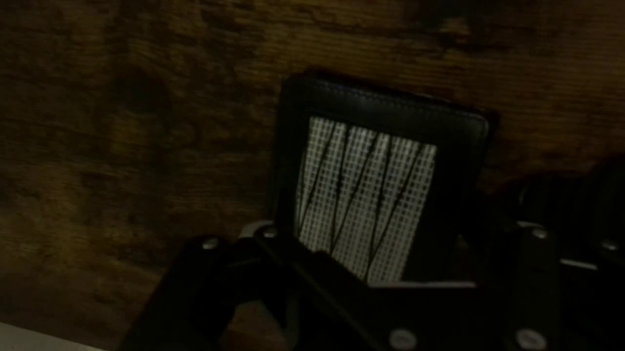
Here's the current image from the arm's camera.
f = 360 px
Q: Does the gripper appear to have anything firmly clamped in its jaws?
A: It's hard to tell in the dark, but the gripper overlaps the lower part of the black-edged item in view and no firm grasp is clear.
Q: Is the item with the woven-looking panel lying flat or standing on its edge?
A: Lying flat
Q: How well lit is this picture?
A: Very dim and dark
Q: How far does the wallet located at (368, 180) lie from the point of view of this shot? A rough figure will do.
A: approximately 16 cm
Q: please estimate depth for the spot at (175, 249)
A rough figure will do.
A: approximately 24 cm
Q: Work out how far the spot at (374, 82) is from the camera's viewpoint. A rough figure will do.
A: approximately 17 cm
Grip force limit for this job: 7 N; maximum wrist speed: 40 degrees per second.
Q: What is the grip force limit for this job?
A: The grip force limit is 7 N.
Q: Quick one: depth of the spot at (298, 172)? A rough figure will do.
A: approximately 17 cm
